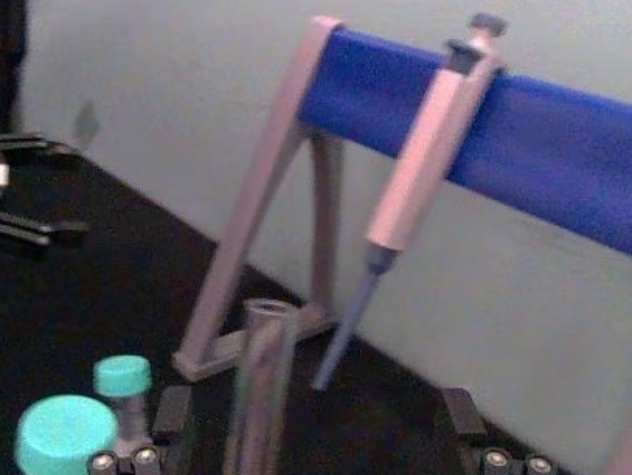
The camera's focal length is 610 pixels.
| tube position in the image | column 256, row 418 |
